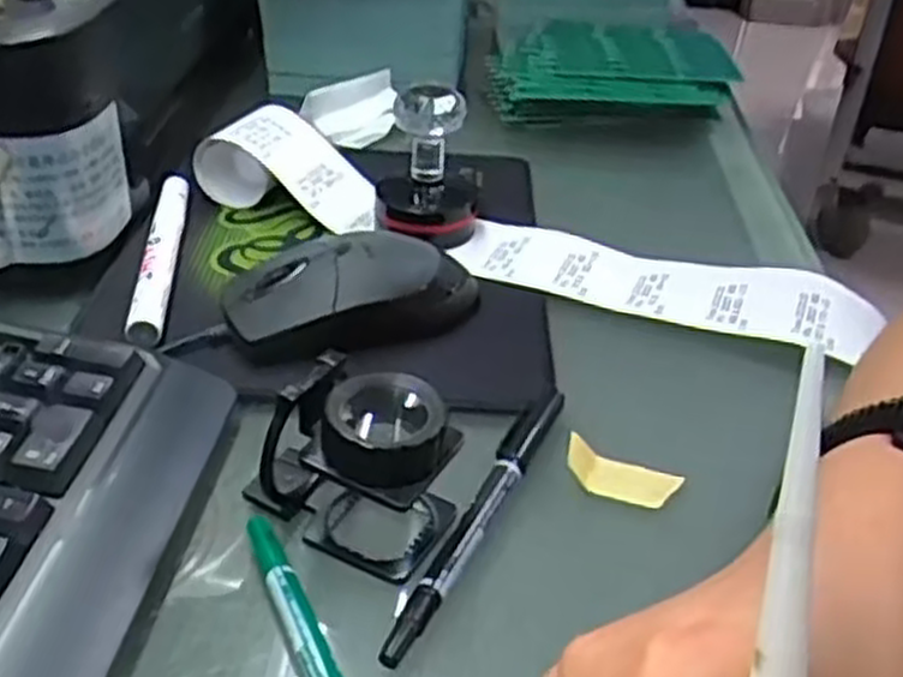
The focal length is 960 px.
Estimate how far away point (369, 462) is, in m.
0.293
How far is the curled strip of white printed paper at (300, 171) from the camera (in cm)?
51.4
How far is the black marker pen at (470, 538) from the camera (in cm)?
32.8
